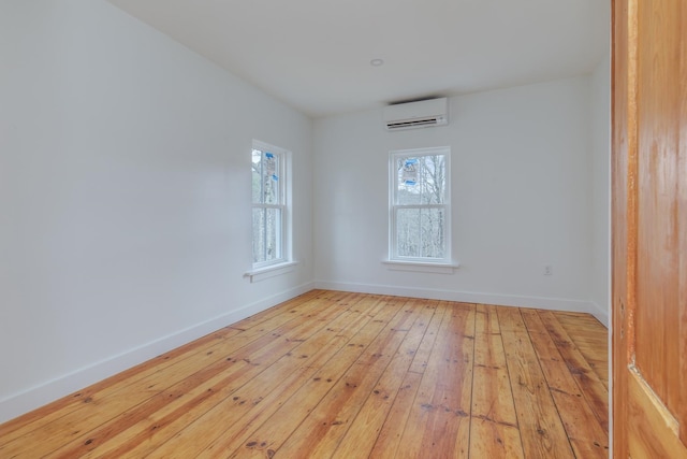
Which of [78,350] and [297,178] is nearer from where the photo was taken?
[78,350]

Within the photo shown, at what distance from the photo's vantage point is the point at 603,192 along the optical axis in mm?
3023

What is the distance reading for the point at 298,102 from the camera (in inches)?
162

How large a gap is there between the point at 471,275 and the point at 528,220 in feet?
2.94

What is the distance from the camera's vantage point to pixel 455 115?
3924 millimetres

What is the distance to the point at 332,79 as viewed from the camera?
3404 millimetres

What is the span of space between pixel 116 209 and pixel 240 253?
1304 millimetres

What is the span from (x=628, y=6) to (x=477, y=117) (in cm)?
351

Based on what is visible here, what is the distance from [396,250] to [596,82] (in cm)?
278

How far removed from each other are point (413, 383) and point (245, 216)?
2305 millimetres

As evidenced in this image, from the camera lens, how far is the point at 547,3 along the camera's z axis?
2252 mm

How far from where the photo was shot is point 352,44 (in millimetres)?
2734

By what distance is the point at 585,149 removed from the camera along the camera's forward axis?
11.3 ft

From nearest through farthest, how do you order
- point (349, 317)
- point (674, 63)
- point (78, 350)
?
1. point (674, 63)
2. point (78, 350)
3. point (349, 317)

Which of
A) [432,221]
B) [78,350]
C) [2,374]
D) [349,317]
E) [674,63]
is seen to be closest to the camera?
[674,63]

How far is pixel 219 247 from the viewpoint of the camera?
3.08 m

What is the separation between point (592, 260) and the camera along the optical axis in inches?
134

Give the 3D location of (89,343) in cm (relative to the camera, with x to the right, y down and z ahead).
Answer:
(-162, 73, 205)

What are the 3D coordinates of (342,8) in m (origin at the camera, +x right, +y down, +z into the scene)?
(0.00, -1.56, 2.26)

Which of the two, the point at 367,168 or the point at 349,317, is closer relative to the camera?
the point at 349,317

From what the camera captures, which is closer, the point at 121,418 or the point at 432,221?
the point at 121,418

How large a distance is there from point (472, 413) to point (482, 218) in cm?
259

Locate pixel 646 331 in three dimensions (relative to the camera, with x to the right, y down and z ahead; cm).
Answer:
(52, 18, 55)
